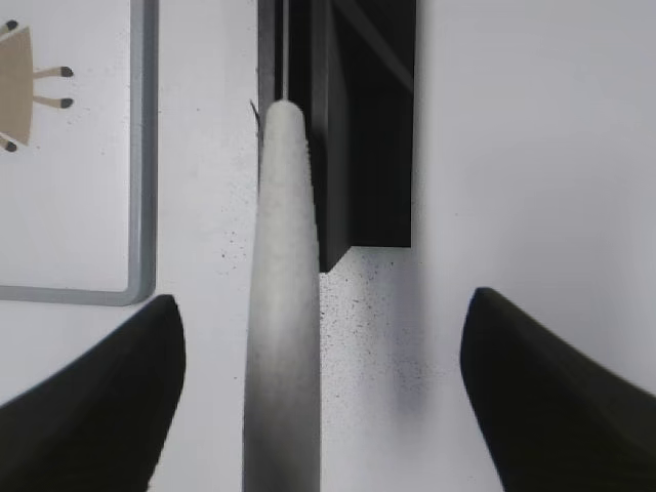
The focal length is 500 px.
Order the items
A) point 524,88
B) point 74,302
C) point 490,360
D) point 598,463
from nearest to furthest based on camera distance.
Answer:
point 598,463 → point 490,360 → point 524,88 → point 74,302

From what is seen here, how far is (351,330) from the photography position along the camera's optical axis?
0.27m

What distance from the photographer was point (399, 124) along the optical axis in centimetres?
25.1

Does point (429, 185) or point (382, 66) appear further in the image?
point (429, 185)

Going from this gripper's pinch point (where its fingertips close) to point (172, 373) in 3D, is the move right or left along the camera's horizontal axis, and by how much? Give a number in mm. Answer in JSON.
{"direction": "left", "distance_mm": 34}

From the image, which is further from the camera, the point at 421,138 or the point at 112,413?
the point at 421,138

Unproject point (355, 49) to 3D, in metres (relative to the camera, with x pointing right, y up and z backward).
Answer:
(0.009, 0.061, -0.174)

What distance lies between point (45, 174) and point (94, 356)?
0.22 m

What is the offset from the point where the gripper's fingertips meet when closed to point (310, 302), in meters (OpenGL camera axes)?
(-0.004, 0.006, -0.005)

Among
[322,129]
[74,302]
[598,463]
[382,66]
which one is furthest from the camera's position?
[74,302]

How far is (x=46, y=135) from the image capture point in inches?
10.50

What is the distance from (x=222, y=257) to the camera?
10.60 inches

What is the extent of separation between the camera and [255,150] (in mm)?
264

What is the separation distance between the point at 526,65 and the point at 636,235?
99mm

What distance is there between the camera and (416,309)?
0.856ft

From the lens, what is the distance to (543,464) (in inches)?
3.27

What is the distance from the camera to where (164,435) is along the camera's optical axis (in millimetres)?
109

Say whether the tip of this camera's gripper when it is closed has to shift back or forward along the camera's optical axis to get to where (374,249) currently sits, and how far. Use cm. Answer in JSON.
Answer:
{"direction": "forward", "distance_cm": 14.0}

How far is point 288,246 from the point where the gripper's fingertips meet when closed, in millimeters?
23

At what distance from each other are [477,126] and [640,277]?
0.11 meters

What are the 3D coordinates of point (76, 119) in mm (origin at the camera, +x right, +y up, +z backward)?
(-132, 56, -265)

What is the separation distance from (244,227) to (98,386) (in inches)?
7.44

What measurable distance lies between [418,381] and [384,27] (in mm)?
180

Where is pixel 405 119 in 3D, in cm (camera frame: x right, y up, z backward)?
(3.8, 5.4, -25.1)

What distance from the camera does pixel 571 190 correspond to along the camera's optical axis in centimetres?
25.0

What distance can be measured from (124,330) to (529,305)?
21.2 centimetres

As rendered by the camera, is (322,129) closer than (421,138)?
Yes
